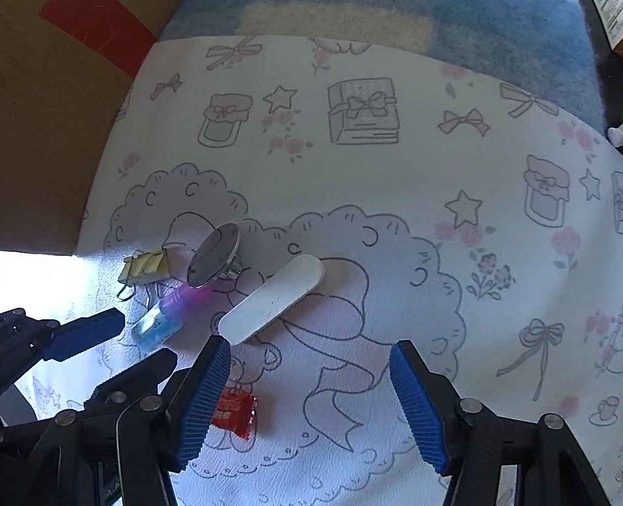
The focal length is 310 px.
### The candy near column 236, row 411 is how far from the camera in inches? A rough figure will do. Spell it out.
Six inches.

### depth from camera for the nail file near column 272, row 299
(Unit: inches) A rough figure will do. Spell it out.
Six inches.

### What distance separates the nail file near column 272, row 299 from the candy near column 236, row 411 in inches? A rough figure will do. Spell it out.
Three inches.

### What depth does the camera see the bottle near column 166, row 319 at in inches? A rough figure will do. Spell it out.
Six inches.

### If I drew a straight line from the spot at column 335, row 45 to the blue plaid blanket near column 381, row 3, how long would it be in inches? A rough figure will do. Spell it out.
Two inches.

